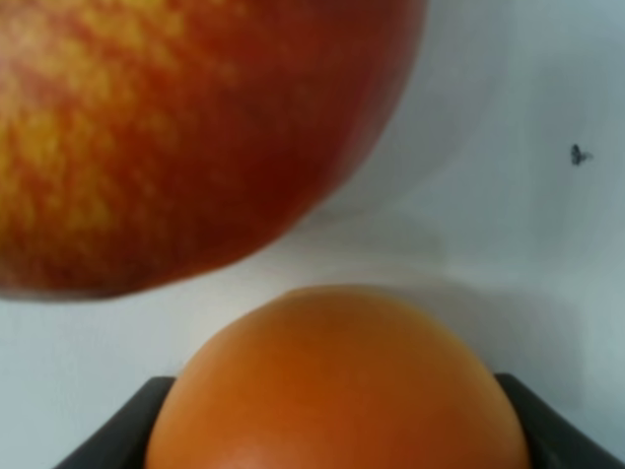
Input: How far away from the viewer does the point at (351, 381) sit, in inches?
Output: ~3.1in
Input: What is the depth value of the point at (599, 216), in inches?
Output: ~5.2in
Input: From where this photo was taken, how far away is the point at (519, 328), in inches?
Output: ~5.3in
